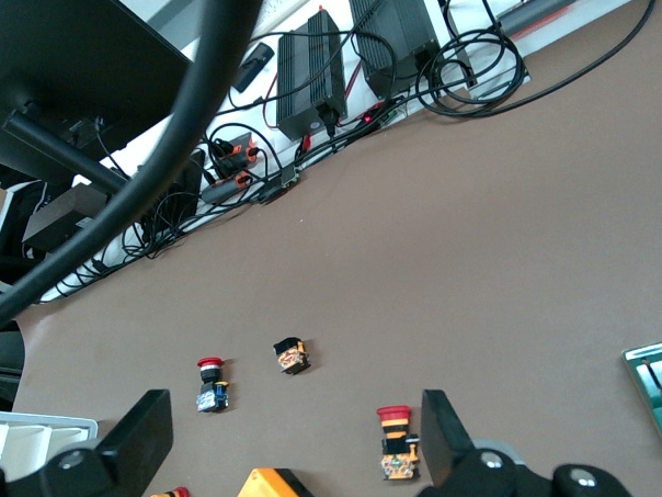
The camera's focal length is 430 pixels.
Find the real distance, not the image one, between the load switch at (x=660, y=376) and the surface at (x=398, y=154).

0.426 m

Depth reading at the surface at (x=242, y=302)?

0.705 m

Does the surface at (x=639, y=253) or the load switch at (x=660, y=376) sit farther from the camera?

the surface at (x=639, y=253)

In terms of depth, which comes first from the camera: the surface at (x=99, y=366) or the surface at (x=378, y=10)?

the surface at (x=378, y=10)

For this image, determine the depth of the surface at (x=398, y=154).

0.644 m

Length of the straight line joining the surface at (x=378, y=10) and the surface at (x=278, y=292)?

0.502 m

